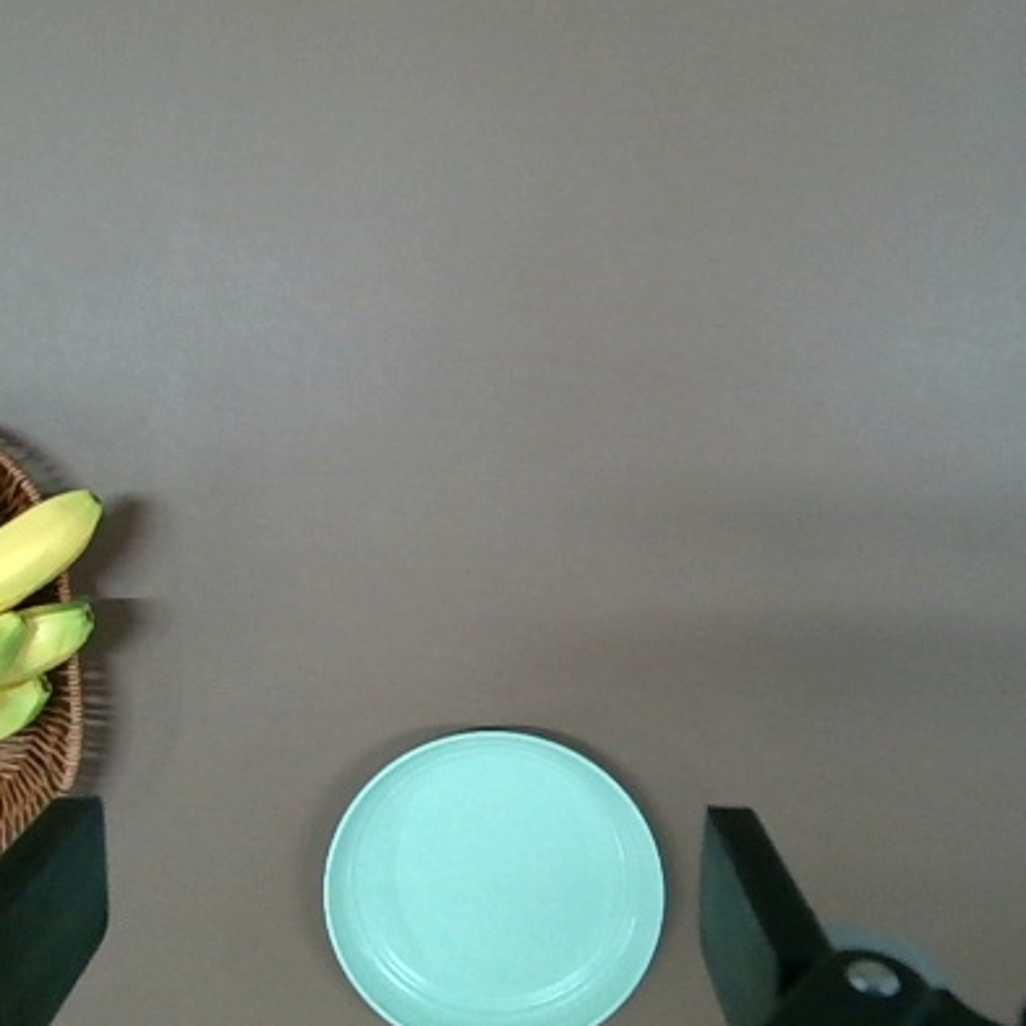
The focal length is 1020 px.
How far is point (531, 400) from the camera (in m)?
0.59
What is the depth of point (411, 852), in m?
0.61
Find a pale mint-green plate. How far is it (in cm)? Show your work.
Pixel: (494, 875)
Edge pixels: (325, 894), (664, 894)
Size in the image = 664 - 325 = 339 px
Real size: about 20.0 cm
Depth = focal length * real size / size in the image = 1020 * 20.0 / 339 = 60.2 cm
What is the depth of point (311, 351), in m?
0.59
